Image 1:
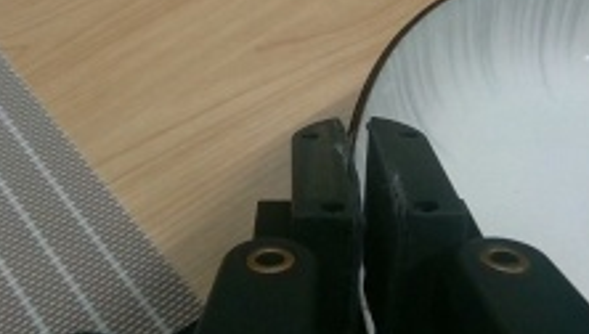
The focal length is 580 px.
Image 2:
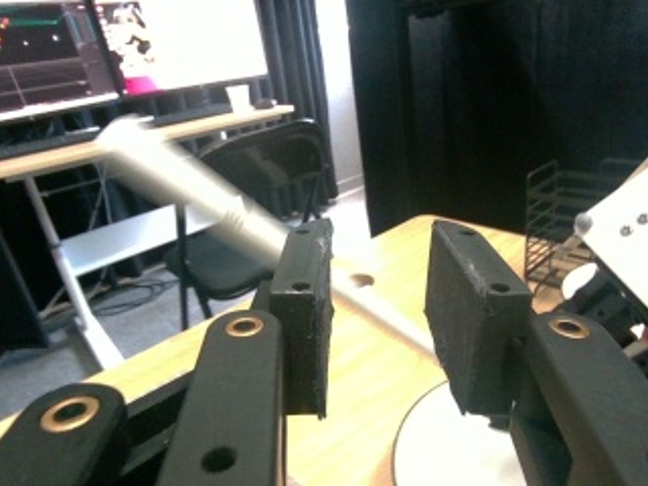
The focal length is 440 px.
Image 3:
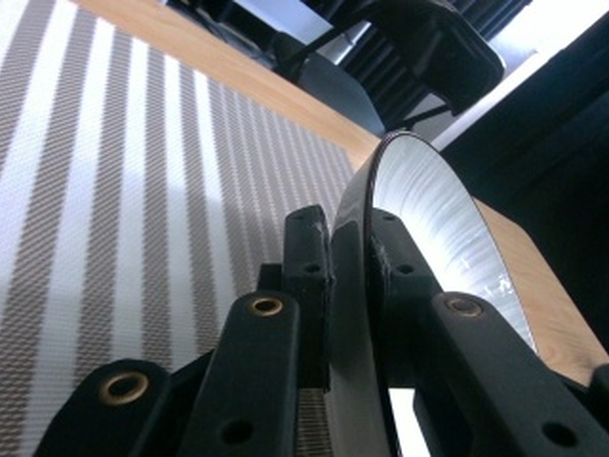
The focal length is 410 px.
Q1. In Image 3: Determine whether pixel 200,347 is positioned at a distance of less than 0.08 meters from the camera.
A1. No.

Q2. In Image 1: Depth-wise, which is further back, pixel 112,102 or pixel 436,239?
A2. Pixel 112,102.

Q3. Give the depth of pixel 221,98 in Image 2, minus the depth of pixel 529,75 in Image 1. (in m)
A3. 1.929 meters.

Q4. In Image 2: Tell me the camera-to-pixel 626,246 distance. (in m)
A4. 0.162 meters.

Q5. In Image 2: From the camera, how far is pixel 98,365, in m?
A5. 1.585 meters.

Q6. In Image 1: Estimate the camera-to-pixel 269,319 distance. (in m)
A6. 0.064 meters.

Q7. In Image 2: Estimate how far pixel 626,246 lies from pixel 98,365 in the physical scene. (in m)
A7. 1.748 meters.

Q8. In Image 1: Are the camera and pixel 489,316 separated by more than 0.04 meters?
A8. Yes.

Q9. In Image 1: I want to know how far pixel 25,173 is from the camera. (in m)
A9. 0.188 meters.

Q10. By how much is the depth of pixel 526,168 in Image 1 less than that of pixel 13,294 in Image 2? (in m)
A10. 1.257 meters.

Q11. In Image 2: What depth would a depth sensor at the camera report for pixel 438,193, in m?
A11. 1.721 meters.

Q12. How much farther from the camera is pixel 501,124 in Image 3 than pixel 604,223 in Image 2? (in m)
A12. 1.287 meters.

